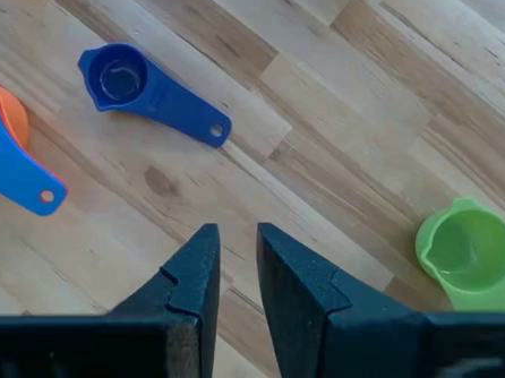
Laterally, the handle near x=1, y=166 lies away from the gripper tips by 16 centimetres left.
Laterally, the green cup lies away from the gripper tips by 20 centimetres right.
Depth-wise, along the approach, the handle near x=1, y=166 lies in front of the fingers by 15 centimetres.
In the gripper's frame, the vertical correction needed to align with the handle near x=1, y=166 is 3 centimetres down.
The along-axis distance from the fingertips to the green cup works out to 16 centimetres.
